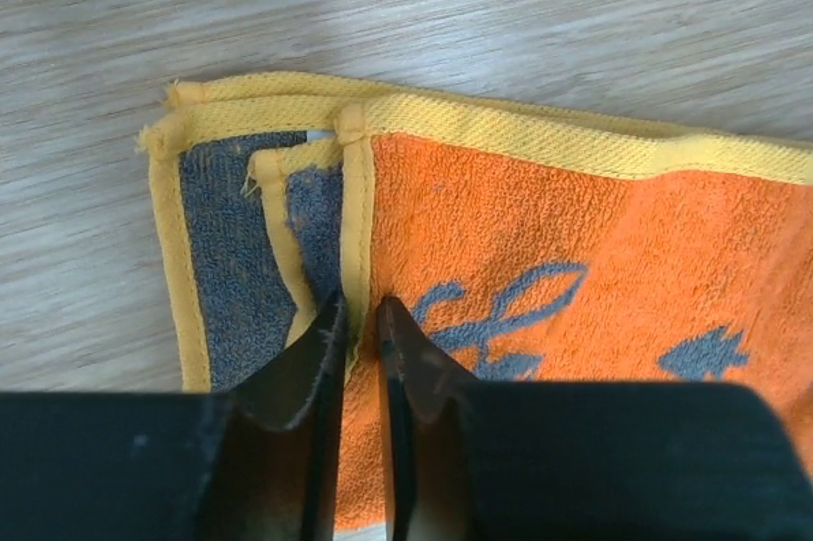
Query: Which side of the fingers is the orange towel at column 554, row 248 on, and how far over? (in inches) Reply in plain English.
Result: For the fingers to line up with the orange towel at column 554, row 248, the hand should shift 2.1 inches to the right.
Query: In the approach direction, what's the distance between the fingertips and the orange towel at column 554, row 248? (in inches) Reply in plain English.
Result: Ignoring sideways offset, the orange towel at column 554, row 248 is ahead of the fingertips along the approach axis by 0.6 inches.
